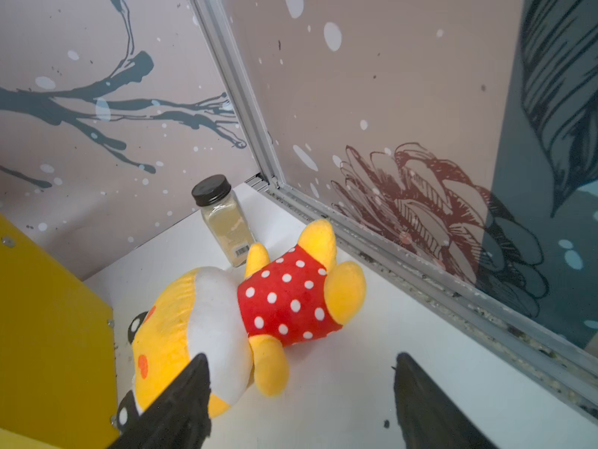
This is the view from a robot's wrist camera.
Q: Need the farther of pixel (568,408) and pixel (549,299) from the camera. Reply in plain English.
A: My answer is pixel (549,299).
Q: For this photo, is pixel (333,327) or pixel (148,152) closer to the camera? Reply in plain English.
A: Pixel (333,327) is the nearer one.
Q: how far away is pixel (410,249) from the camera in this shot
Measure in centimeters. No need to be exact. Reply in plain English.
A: Its depth is about 33 cm.
